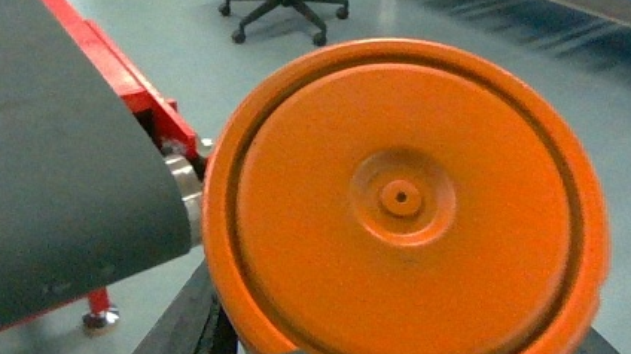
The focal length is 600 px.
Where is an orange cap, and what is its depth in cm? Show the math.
Location: (405, 234)
Edge pixels: (204, 230), (606, 230)
Size in pixels = 606 - 204 = 402 px
Real size ≈ 4.4 cm
Depth = focal length × real size / size in pixels = 600 × 4.4 / 402 = 6.6 cm
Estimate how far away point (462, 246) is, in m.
0.06
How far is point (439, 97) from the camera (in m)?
0.07
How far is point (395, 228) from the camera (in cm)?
6.6
